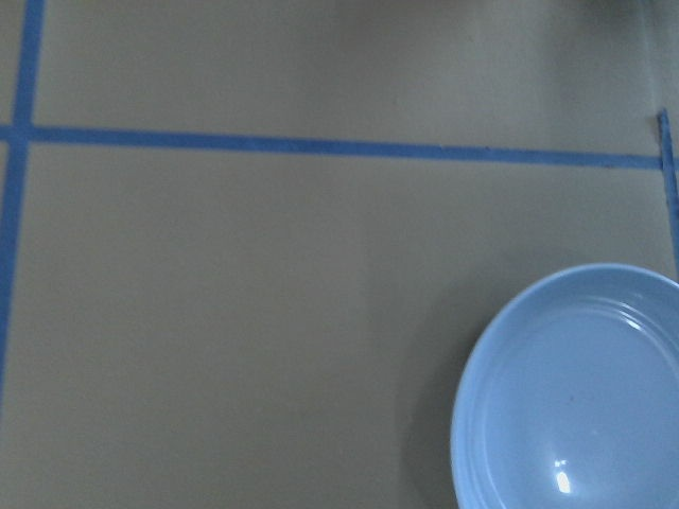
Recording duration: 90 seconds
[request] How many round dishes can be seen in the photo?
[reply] Just one
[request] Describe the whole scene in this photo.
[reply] A pale blue, shiny plate sits at the lower right, partly cut off by the edge of the photo. It rests on a plain greyish-beige surface crossed by straight blue lines. The lighting is dim and the image is a little blurry.
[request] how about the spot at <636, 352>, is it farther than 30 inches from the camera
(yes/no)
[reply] No
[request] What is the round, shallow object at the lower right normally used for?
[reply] It is normally used for holding or serving food.
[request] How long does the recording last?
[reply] The recording lasts 90 seconds.
